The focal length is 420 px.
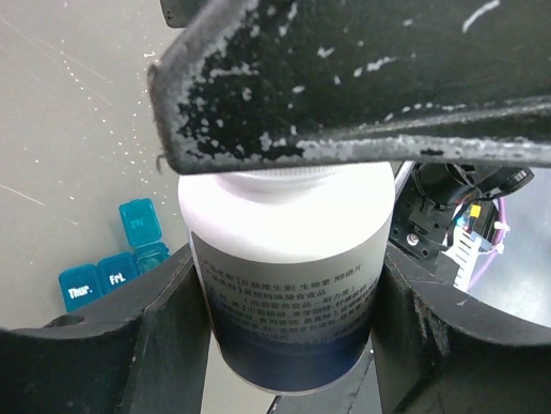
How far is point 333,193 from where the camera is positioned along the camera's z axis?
0.082 meters

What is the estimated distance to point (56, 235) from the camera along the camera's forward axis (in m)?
0.367

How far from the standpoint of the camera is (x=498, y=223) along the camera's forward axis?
510 millimetres

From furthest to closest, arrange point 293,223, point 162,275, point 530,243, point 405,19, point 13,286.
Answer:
point 530,243 > point 13,286 > point 162,275 > point 293,223 > point 405,19

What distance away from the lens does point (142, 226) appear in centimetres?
36.7

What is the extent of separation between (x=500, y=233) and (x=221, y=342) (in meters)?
0.485

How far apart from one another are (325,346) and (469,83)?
77 millimetres

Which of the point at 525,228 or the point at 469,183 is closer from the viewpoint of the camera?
the point at 469,183

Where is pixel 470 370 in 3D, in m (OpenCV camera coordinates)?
(0.029, 0.024, 0.061)

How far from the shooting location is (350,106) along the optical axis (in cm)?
4.3

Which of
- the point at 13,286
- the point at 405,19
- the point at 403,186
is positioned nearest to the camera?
the point at 405,19

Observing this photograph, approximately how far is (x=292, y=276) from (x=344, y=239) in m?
0.013

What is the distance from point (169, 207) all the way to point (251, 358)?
12.37 inches

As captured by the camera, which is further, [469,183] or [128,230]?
[469,183]

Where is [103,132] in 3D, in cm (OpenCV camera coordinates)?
(-17.1, -7.5, 41.6)

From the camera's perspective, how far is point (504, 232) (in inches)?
19.98

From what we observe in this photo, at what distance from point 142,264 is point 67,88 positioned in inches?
8.13

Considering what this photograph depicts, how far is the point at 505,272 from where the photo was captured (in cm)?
48.9

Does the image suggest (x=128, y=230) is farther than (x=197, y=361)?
Yes

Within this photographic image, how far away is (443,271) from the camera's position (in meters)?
0.460

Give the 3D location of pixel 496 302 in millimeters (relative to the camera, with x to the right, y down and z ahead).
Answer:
(251, 108, 468)

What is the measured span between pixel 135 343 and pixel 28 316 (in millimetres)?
327

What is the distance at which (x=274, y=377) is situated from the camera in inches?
4.38
